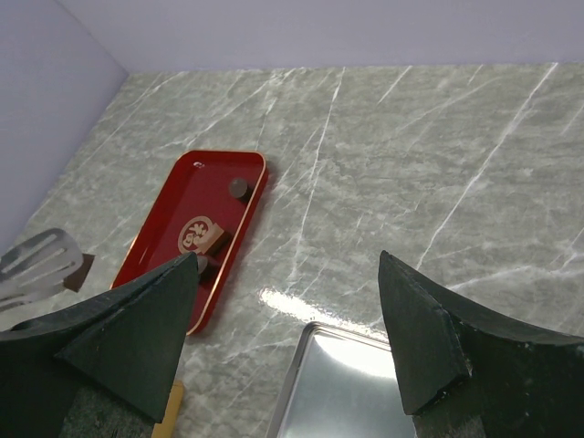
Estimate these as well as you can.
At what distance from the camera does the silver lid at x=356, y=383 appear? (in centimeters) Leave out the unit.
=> 30.2
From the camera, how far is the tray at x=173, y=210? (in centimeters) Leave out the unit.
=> 50.7
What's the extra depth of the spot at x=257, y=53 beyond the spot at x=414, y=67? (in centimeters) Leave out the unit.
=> 11.7
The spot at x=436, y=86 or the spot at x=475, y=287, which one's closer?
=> spot at x=475, y=287
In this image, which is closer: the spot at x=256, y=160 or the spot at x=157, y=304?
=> spot at x=157, y=304
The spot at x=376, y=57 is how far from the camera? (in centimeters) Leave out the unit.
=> 45.8
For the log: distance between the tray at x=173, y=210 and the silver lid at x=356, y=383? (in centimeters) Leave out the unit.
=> 34.0
